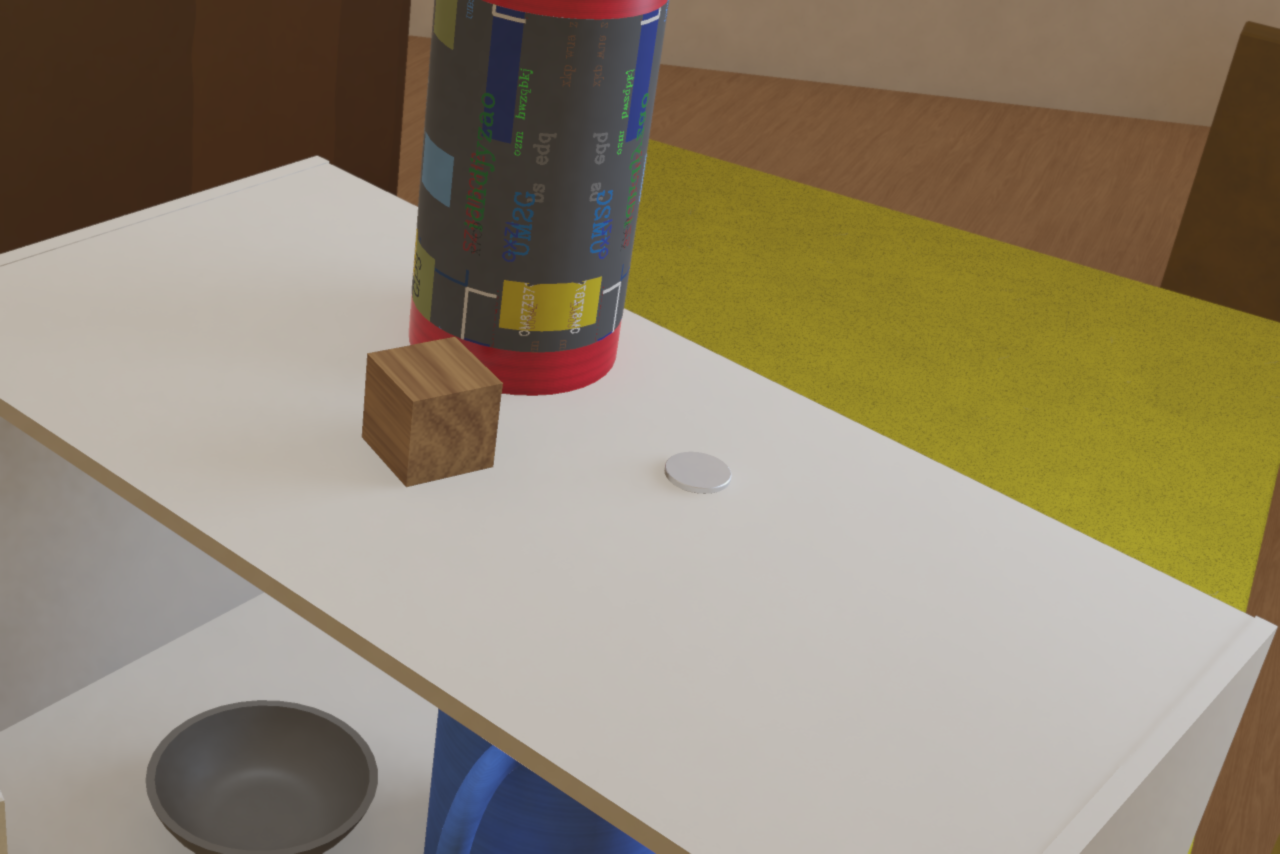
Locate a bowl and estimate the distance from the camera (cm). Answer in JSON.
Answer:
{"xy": [261, 779], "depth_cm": 64.6}

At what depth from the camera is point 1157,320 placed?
1.527 metres

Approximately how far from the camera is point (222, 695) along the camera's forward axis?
68.7 centimetres

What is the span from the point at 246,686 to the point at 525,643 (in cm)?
28.3

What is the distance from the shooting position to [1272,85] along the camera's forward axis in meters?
2.800

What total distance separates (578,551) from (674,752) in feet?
0.259

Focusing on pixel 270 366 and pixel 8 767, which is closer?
pixel 270 366

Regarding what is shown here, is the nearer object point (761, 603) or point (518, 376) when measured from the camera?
point (761, 603)

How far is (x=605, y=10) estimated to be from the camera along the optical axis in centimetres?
48.5

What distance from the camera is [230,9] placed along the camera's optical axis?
147.8 centimetres

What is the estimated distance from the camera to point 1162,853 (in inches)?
19.63

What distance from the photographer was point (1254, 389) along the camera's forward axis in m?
1.442

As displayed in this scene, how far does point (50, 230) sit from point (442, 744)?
0.882 meters

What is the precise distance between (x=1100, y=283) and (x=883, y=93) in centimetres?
244.0

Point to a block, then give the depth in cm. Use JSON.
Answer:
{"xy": [431, 411], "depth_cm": 48.4}

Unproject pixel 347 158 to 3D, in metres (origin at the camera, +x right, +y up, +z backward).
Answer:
(-0.280, 0.257, -1.746)

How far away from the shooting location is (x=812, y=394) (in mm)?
1339

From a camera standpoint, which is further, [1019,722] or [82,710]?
[82,710]

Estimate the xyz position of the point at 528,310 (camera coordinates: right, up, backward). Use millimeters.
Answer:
(-32, 34, -528)
